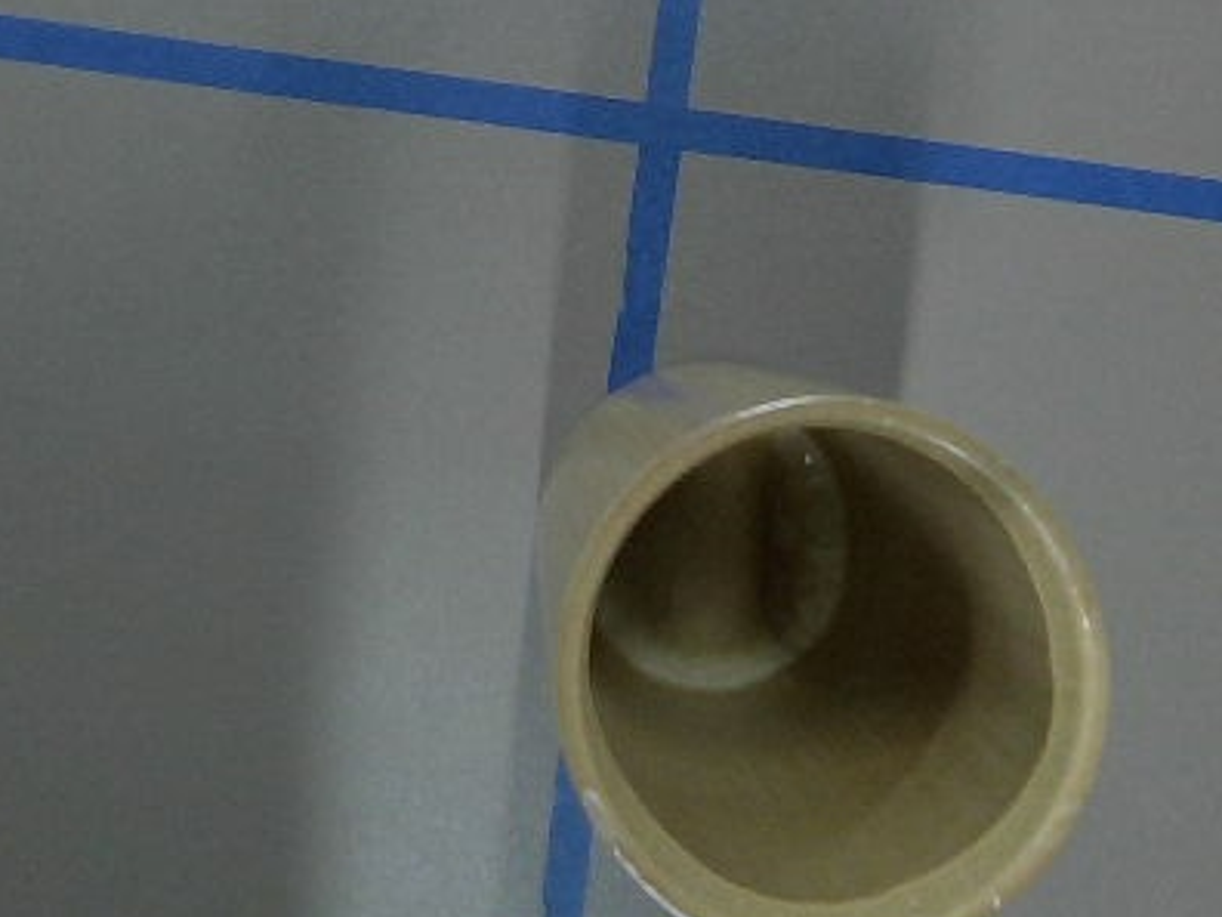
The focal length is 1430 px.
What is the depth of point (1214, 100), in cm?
34.5
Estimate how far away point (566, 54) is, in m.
0.34
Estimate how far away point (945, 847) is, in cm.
21.6
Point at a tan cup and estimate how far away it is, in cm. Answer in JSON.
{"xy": [831, 665], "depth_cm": 31.6}
